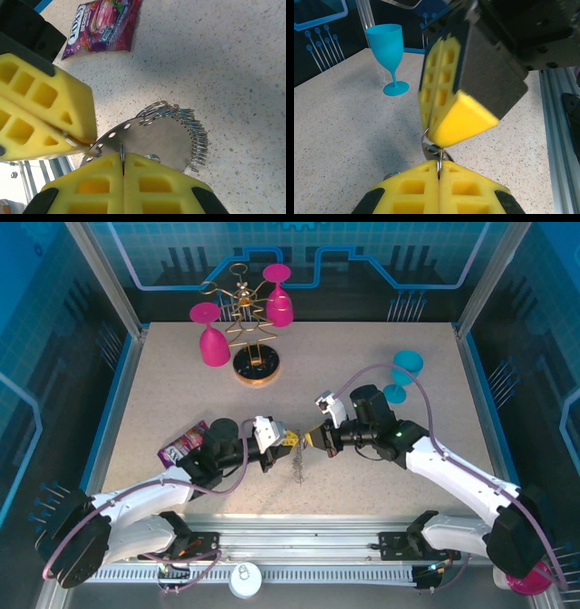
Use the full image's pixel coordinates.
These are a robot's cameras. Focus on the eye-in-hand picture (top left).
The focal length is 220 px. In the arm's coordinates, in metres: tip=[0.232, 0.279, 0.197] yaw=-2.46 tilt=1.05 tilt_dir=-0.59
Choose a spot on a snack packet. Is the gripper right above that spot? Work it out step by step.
Snack packet: at (103, 25)
Going straight down, the gripper lands at: (200, 189)
Error right in the picture ≈ -0.115 m
Error up in the picture ≈ 0.271 m
Picture right, in the arm's axes = (cos(yaw), sin(yaw)) = (cos(-2.46), sin(-2.46)) = (-0.777, -0.630)
Picture up, in the arm's axes = (-sin(yaw), cos(yaw)) = (0.630, -0.777)
Move = error right × picture right + error up × picture up = -0.115 × (-0.777, -0.630) + 0.271 × (0.630, -0.777) = (0.260, -0.138) m
Goal = tip + move = (0.232, 0.279) + (0.260, -0.138) = (0.492, 0.141) m
Distance to move = √(0.260² + (-0.138)²) = 0.294 m
Lined up (within 0.02 m)? 0.294 ≥ 0.02, so no
